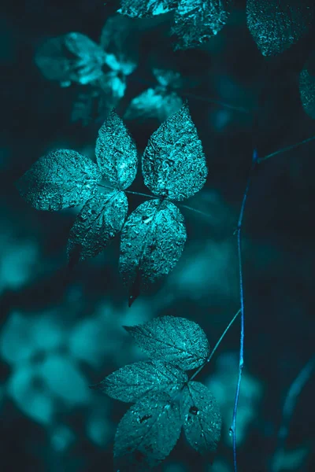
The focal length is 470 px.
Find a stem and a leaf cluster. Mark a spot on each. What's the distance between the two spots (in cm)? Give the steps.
Stem: pixel (242, 305), depth ≈ 38.7 cm
Leaf cluster: pixel (164, 395), depth ≈ 35.3 cm
Gap across the image ≈ 8.9 cm
Depth gap = 38.7 − 35.3 = 3.4 cm
Distance = √(gap across the image² + depth gap²) = √(8.9² + 3.4²) = 9.5 cm
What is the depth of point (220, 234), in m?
0.437
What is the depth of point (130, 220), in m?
0.345
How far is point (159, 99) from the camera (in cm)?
43.2
